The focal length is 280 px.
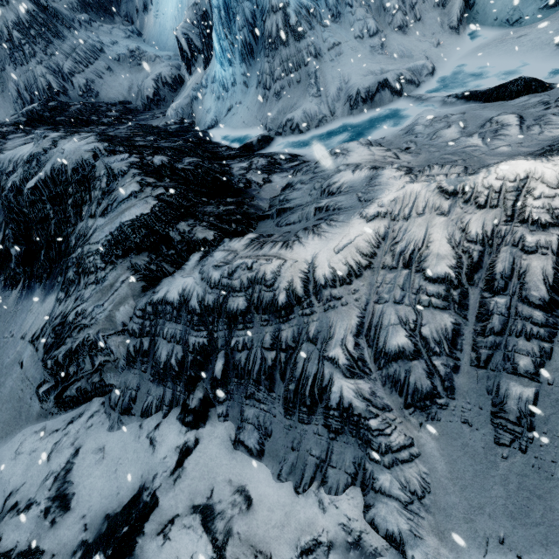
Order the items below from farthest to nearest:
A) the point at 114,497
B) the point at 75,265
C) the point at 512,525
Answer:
the point at 75,265 > the point at 114,497 > the point at 512,525

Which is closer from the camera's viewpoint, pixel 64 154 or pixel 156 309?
pixel 156 309

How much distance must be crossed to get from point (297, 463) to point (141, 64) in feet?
74.3

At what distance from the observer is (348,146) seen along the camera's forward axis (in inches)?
221

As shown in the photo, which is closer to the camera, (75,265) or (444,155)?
(444,155)

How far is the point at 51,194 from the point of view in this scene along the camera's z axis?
243 inches

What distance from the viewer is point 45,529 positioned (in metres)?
3.56

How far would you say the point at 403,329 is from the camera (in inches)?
117

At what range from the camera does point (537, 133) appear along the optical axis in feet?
13.8

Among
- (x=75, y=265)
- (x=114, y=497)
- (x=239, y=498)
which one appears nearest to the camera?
(x=239, y=498)

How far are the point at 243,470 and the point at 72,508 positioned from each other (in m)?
2.44

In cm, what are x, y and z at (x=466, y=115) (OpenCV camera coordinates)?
(406, -355, 606)

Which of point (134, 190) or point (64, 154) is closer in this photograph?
point (134, 190)

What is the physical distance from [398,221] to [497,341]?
5.39 ft

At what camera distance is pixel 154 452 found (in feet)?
12.4

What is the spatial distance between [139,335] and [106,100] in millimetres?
18777

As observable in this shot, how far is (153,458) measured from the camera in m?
3.71

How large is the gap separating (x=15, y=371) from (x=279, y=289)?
5.84 m

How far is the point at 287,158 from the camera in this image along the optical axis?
7359 millimetres

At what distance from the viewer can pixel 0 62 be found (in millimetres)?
16234

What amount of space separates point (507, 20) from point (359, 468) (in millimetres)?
12415

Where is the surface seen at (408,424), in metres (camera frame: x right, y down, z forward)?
(1.30, 1.46, 2.83)

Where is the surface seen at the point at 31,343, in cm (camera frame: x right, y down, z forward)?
(-502, 130, 565)
